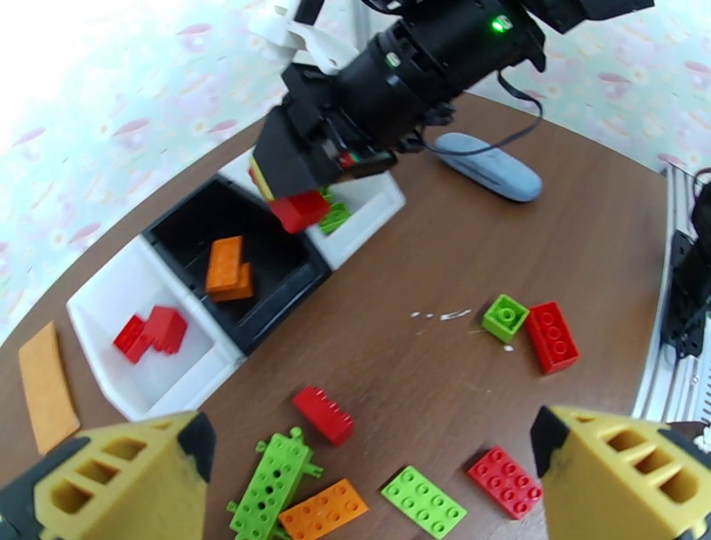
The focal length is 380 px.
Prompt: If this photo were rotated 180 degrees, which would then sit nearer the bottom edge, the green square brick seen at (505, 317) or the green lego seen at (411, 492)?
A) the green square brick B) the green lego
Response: A

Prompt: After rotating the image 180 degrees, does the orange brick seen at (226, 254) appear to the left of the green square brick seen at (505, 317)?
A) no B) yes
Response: A

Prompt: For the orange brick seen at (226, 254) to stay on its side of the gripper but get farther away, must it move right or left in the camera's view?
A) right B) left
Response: B

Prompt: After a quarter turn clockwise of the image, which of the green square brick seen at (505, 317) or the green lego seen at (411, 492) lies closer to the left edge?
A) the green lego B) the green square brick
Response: A

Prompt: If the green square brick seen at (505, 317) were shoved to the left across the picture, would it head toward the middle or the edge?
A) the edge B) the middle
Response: B

